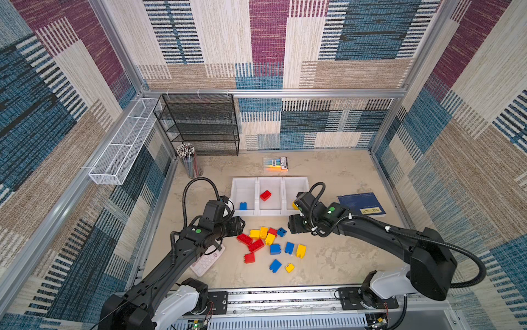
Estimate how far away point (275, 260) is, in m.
0.836
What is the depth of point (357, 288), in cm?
77.2
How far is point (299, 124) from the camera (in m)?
1.131
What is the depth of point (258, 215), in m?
0.937
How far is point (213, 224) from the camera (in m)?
0.628
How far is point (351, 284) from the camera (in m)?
0.805
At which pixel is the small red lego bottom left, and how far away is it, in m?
(249, 258), 0.846 m
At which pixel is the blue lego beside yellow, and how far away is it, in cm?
(289, 246), 87.2 cm
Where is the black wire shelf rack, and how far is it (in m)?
(207, 123), 1.112 m
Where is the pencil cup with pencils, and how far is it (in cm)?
(187, 153), 97.7 cm
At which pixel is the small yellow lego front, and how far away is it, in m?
(290, 267), 0.814 m
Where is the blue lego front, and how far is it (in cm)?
(274, 266), 82.3 cm
